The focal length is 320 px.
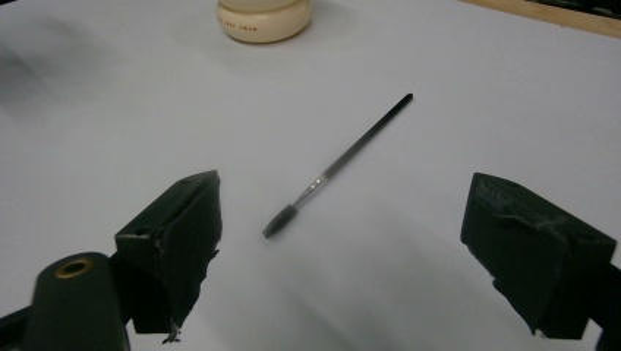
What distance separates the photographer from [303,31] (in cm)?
34.7

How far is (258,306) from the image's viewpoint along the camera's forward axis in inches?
6.49

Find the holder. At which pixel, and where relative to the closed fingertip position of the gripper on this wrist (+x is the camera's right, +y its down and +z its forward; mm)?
(265, 19), offset (-52, -157, 195)

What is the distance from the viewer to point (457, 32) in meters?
0.33

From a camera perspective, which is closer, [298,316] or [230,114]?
[298,316]

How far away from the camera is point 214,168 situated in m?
0.23

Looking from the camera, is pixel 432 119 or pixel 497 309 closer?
pixel 497 309

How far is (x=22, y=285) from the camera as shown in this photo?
0.586 feet

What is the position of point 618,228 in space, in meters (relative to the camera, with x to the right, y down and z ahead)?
(0.177, 0.031, 0.182)

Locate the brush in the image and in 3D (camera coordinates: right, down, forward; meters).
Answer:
(344, 155), at (0.025, -0.014, 0.226)

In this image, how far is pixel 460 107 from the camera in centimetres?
25.5

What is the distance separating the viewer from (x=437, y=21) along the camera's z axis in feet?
1.15

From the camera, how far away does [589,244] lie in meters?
0.06

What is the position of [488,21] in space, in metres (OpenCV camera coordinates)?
(0.194, -0.168, 0.344)

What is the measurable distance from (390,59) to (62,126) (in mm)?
296

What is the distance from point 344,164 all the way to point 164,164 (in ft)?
0.43

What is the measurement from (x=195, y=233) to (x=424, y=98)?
236 millimetres

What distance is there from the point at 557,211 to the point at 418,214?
0.12m

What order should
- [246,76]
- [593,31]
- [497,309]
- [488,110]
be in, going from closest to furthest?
[497,309] → [488,110] → [246,76] → [593,31]
